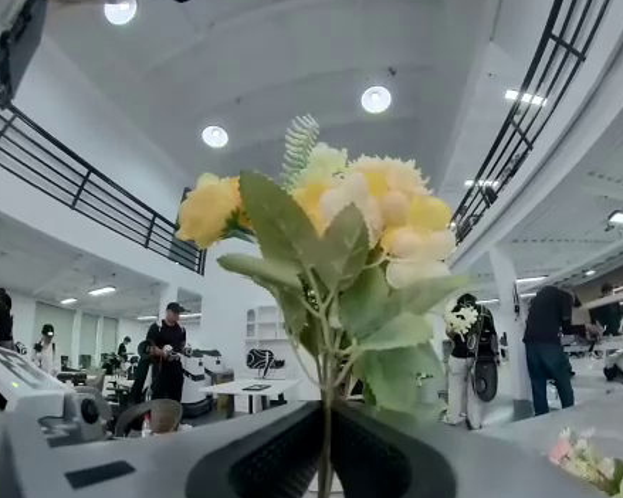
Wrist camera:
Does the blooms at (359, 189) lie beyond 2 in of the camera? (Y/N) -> Y
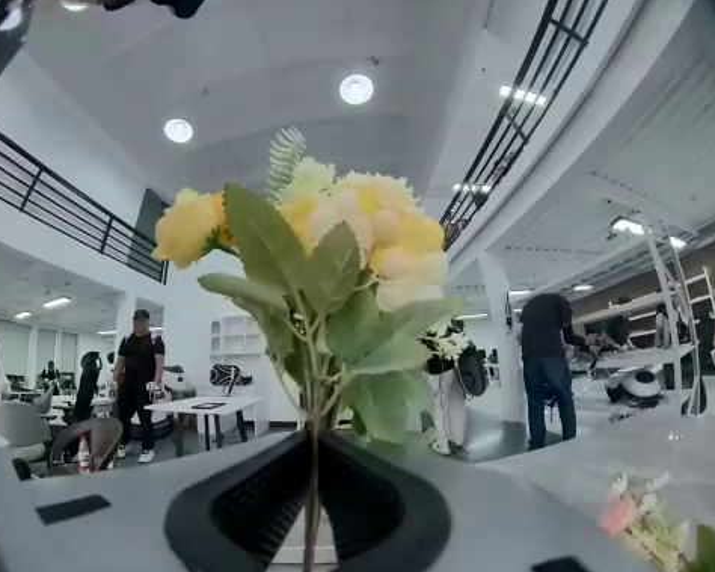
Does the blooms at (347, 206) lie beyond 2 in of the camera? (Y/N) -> Y
